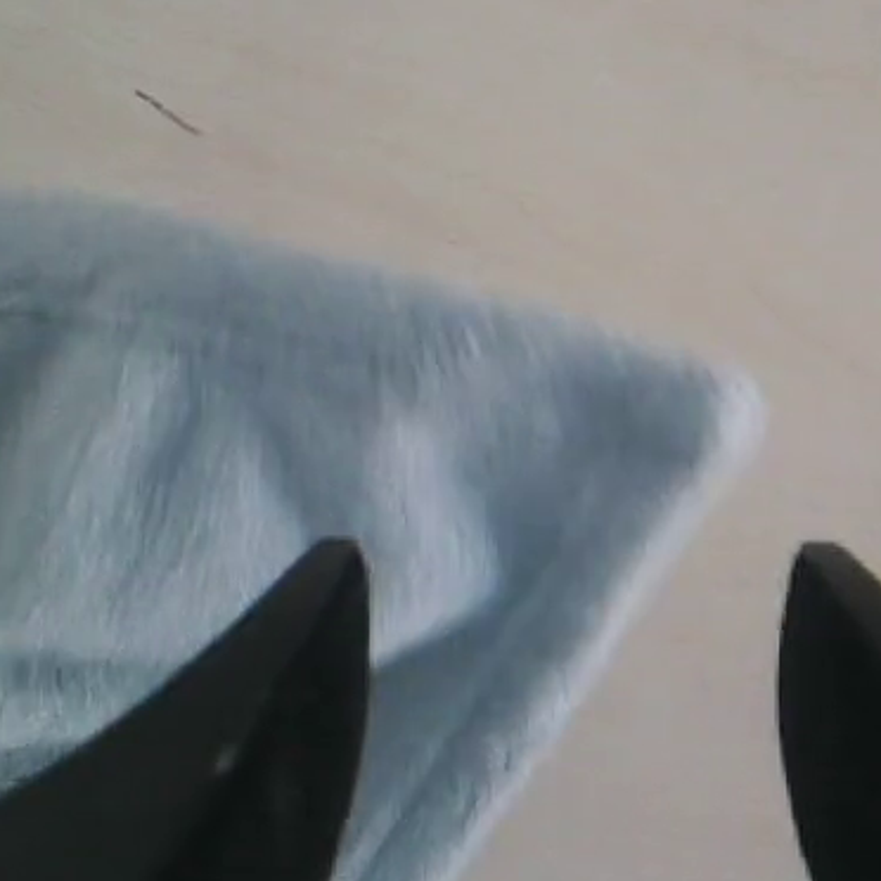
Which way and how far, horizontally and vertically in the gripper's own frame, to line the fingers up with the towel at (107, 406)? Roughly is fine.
Shift 11 cm left and 4 cm down.

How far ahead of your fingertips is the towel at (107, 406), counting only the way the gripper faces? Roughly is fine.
About 14 cm, forward only.

